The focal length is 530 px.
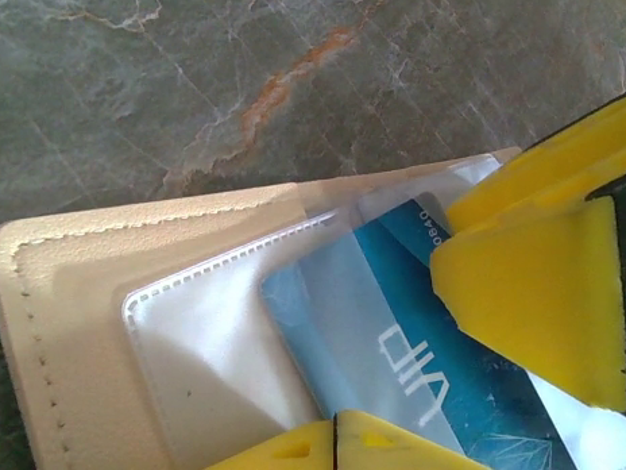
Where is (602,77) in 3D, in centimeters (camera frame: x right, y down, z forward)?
(14.7, -8.0, 26.3)

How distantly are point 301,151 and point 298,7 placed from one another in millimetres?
42

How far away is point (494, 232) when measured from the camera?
0.090 metres

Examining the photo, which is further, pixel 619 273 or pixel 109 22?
pixel 109 22

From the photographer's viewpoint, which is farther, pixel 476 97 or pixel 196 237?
pixel 476 97

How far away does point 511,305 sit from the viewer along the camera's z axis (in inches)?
3.58

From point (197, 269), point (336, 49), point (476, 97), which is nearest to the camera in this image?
point (197, 269)

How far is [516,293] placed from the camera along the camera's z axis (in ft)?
0.293

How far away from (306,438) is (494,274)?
0.042 meters

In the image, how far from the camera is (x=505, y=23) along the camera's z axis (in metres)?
0.211

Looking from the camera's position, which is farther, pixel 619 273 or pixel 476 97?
pixel 476 97

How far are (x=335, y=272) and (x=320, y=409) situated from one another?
0.091 feet

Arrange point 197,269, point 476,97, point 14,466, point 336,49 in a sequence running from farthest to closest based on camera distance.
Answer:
point 476,97, point 336,49, point 197,269, point 14,466

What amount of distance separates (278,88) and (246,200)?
3.4 cm

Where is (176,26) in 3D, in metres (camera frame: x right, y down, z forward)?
(-0.029, -0.044, 0.114)

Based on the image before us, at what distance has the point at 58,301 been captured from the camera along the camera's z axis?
0.082 m

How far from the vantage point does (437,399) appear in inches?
4.41

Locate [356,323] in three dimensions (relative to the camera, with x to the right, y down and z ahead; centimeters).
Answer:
(0.9, 1.8, 10.9)

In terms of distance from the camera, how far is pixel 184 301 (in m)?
0.092

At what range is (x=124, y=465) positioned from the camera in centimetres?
8.1

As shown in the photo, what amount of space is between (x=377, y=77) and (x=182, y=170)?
0.071 meters

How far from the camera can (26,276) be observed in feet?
0.263

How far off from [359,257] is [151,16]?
0.215ft
